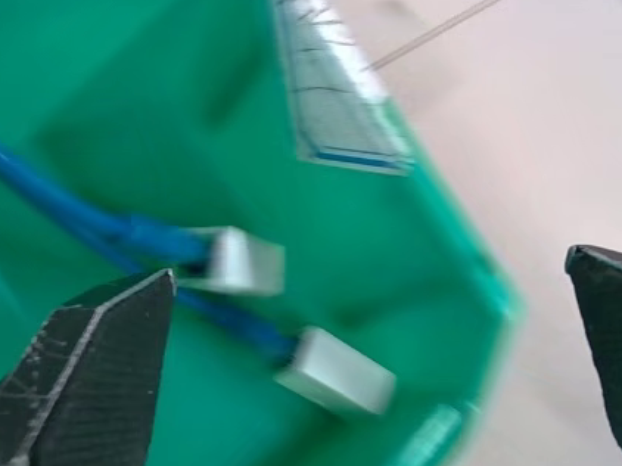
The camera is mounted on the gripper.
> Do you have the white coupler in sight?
Yes
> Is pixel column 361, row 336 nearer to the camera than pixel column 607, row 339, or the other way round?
Pixel column 607, row 339
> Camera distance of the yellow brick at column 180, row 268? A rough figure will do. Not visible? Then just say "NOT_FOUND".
NOT_FOUND
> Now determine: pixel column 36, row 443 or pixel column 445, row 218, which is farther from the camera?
Pixel column 445, row 218
